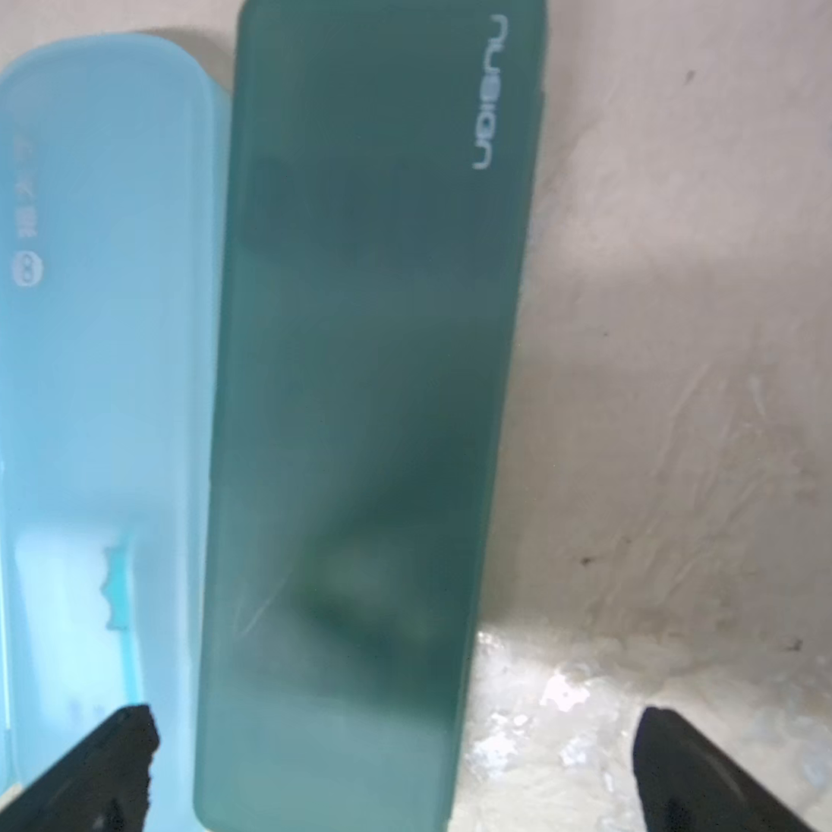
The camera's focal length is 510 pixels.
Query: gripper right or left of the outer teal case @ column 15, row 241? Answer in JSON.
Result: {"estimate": "right"}
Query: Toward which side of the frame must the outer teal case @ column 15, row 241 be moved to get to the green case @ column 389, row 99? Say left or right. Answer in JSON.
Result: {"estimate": "right"}
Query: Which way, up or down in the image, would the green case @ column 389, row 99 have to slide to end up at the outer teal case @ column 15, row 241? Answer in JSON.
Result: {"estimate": "down"}
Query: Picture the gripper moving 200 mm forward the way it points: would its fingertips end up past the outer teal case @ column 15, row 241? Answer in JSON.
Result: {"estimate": true}
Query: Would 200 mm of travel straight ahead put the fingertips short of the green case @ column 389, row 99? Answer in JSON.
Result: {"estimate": false}
